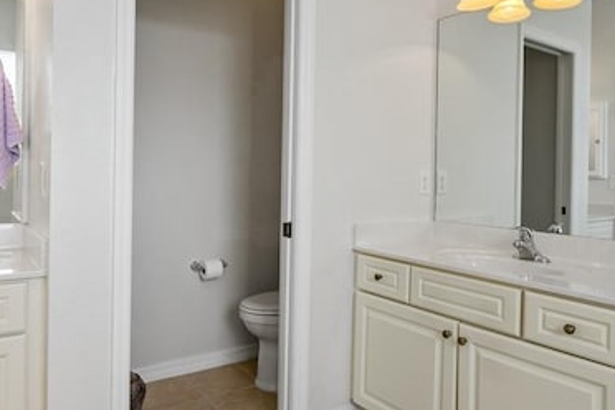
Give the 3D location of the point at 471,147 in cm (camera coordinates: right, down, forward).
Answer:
(81, -29, 248)

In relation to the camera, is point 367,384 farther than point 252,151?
No

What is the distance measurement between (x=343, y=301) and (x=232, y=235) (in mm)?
1038

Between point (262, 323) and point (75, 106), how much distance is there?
154 cm

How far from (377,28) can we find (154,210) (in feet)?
5.20

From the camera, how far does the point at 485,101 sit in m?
2.43

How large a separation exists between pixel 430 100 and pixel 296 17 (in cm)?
90

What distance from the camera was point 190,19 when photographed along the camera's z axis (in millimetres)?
2812

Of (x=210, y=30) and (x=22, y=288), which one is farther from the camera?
(x=210, y=30)

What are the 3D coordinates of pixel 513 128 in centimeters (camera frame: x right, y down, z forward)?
(97, -37, 236)

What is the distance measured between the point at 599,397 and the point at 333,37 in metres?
1.65

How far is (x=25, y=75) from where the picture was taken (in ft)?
6.27

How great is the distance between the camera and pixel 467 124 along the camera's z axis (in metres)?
2.48

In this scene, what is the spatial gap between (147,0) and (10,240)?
1.52 meters

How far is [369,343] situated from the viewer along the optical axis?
2304mm

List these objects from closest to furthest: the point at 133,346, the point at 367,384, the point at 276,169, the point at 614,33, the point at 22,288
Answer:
1. the point at 22,288
2. the point at 614,33
3. the point at 367,384
4. the point at 133,346
5. the point at 276,169

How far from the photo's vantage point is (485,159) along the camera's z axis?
2.45 m

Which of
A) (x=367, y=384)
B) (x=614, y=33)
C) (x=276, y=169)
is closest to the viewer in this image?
(x=614, y=33)

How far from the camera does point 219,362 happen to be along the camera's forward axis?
3075mm

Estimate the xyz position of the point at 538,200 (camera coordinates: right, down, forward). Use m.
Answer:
(1.03, -0.03, 2.27)

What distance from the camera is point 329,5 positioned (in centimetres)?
216

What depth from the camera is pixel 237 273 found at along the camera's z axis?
3.15 m

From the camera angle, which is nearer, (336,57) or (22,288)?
(22,288)
